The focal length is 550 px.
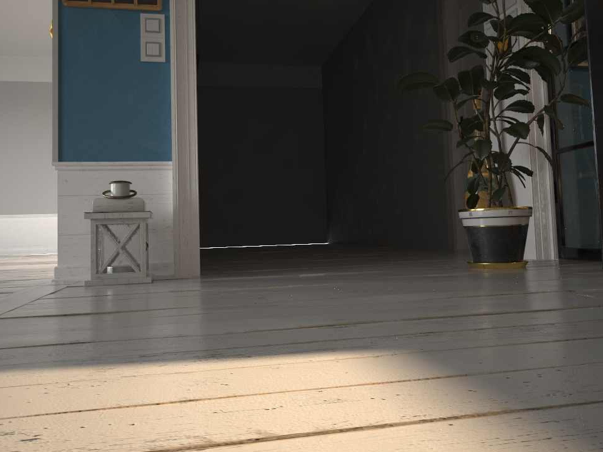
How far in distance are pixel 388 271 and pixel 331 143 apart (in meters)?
6.19

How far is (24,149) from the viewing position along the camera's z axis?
27.3 feet

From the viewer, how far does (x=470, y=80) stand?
279 cm

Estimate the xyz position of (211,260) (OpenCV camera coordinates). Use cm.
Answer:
(-74, 28, 457)

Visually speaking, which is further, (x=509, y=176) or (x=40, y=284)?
(x=509, y=176)

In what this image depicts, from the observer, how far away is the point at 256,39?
7.82m

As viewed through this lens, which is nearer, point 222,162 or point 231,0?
point 231,0

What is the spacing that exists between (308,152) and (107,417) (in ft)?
28.4

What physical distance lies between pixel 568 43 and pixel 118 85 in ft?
8.26

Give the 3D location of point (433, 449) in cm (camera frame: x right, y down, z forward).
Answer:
(13, 21, 54)

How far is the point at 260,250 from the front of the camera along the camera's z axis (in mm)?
6535

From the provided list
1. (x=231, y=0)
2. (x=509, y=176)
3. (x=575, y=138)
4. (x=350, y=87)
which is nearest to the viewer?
(x=575, y=138)

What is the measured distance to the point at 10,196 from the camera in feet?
27.2

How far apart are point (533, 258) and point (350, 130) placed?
4707 millimetres

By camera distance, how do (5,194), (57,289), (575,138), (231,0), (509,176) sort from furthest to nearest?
(5,194) > (231,0) > (509,176) > (575,138) > (57,289)

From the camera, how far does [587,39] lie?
2315mm

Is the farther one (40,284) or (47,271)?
(47,271)

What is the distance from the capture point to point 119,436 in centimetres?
60

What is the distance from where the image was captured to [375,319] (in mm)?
1282

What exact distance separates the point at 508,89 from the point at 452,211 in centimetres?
240

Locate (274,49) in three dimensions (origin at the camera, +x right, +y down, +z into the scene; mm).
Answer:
(-410, -2699, 8281)

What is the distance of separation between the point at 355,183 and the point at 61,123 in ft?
17.0

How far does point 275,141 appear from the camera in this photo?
908cm
